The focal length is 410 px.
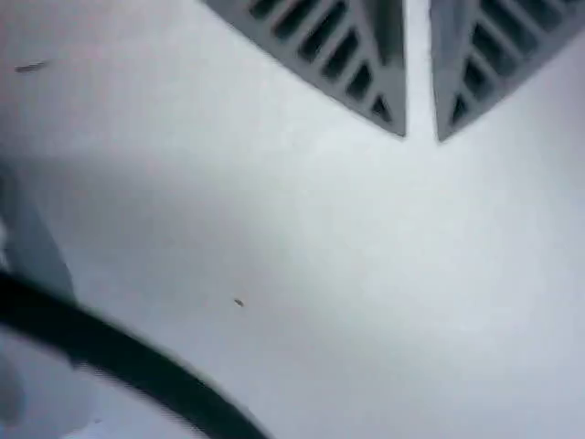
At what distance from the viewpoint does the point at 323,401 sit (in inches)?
6.71

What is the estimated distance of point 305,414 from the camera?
0.552 ft

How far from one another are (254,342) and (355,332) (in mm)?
44

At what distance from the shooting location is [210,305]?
0.183m

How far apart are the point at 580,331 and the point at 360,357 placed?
3.91 inches

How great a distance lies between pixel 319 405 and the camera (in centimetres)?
17.0

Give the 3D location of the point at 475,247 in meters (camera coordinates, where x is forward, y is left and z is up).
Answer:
(0.196, -0.091, -0.016)

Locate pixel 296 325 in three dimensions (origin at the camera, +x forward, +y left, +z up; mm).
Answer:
(181, -6, -48)

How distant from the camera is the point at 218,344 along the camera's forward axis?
0.177 meters

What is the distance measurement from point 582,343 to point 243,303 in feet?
0.491

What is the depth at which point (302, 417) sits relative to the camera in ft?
0.551

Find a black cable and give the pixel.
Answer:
[120,361]

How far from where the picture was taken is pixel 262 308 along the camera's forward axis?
183 millimetres

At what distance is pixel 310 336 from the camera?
0.589 feet

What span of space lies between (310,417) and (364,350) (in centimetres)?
3.5
